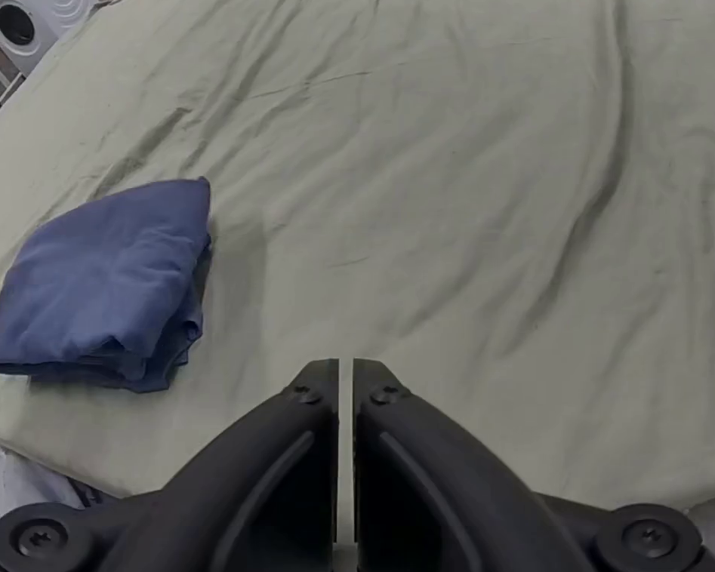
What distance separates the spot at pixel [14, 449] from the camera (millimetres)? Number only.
296
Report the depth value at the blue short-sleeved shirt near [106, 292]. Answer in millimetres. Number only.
260
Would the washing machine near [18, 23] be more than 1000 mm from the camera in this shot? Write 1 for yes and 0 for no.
1
